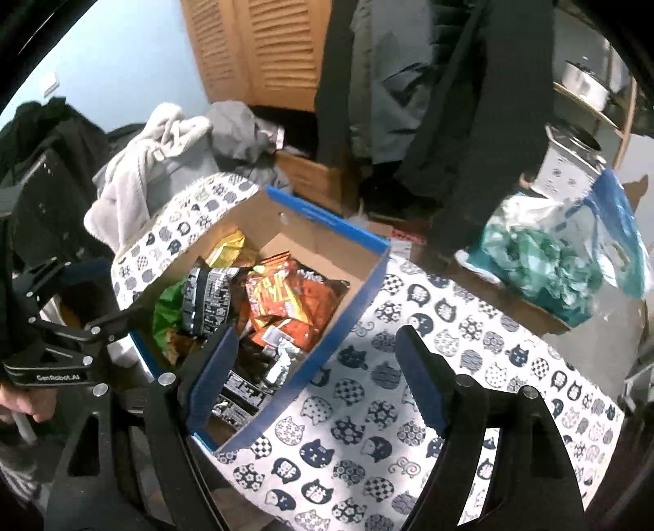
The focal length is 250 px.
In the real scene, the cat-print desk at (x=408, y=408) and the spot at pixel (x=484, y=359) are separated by 0.135 m, point to point.
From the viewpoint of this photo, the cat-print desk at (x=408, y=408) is 0.271 m away.
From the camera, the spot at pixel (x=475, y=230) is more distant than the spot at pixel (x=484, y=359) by 0.103 m.
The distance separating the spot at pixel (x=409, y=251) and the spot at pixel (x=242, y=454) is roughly 0.645 m.
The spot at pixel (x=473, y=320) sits 0.317 m from the camera.
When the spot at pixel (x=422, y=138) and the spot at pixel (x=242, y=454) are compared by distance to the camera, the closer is the spot at pixel (x=242, y=454).
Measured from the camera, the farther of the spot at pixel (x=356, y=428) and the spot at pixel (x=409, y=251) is the spot at pixel (x=409, y=251).
